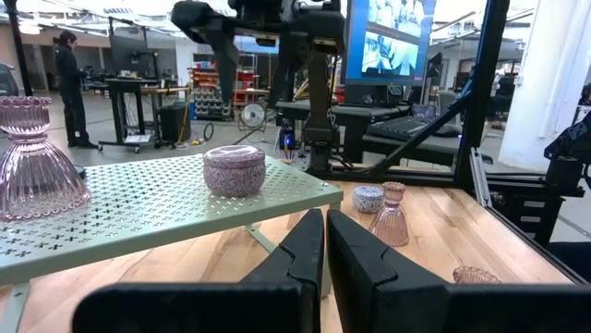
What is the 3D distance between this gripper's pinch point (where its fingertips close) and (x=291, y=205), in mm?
169

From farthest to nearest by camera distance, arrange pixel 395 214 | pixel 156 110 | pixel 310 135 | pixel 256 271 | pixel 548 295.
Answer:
pixel 156 110
pixel 310 135
pixel 395 214
pixel 256 271
pixel 548 295

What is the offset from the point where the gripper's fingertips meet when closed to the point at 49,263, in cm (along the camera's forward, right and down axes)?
(7.8, -16.8, 4.0)

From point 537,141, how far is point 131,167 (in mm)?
3800

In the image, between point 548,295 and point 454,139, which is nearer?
point 548,295

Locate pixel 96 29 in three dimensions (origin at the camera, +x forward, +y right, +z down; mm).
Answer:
(3982, -2715, -1886)

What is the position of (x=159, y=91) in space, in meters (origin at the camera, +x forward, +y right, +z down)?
(3.448, -1.609, -0.907)

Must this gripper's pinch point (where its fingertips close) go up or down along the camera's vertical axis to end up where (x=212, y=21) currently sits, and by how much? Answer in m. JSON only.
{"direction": "up", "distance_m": 0.176}

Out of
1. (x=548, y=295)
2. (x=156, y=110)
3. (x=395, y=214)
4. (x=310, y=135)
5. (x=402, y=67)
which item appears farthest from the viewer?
(x=156, y=110)

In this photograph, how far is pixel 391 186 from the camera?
1.623 ft

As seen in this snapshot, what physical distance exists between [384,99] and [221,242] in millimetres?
886

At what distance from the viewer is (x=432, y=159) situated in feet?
2.900

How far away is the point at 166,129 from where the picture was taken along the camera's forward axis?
3609 millimetres

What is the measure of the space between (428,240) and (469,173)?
12.35 inches

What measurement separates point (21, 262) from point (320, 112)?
0.608 meters

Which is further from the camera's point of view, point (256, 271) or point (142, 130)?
point (142, 130)

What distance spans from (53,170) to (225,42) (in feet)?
0.672

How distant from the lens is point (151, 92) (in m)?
3.417

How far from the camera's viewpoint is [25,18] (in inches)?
150.32

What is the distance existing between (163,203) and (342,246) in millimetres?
218

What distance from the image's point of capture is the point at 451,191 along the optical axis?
0.699 meters

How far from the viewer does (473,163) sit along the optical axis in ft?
2.308

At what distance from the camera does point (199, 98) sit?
4.424 metres

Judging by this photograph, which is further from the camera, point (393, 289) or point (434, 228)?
point (434, 228)

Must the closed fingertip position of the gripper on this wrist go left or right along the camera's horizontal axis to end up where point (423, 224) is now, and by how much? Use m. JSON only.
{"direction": "right", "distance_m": 0.221}

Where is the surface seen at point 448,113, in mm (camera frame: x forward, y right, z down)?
(716, 361, -135)

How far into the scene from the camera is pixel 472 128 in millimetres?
695
